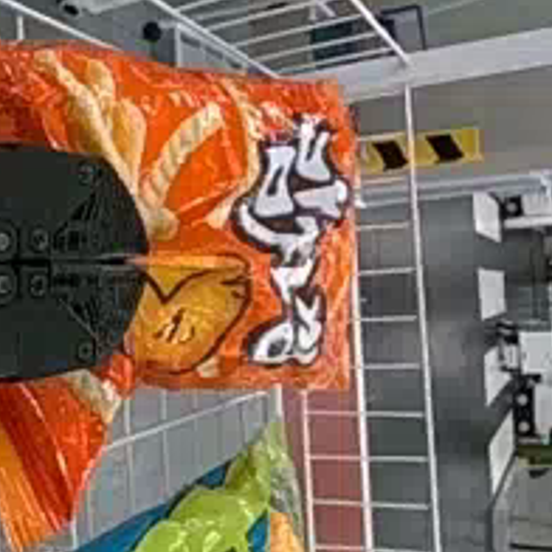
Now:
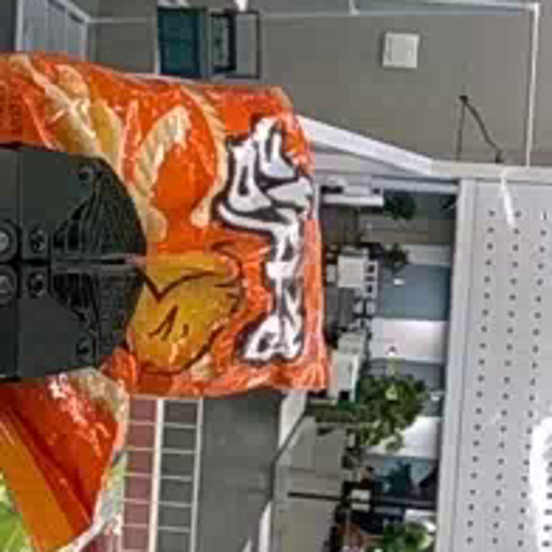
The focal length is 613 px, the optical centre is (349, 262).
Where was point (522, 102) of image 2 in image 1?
out of view
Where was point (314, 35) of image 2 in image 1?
[483, 21]
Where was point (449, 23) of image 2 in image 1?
out of view
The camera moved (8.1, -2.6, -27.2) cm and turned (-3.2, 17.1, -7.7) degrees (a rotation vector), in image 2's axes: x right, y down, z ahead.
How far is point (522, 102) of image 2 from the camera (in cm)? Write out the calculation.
In image 1: out of view, so can't triangulate
Depth by eye: about 218.2 cm
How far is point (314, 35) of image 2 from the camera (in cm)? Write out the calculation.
In image 1: (483, 21)
Lens distortion: small
Corrected for the turn = (483, 21) rotated by (3.2, -17.1, 7.7) degrees = (332, -4)
Parallax in y = -4 - 35 = -39 px
Pixels from centre = -4 - 262 = -266 px
Depth = (focal length * move down - pixels from centre * move ahead) / parallax = (613 * (-2.6) - (-266) * (-27.2)) / (-39) = (-1593.8 - 7235.2) / (-39) = -8829 / (-39) = 226.4 cm
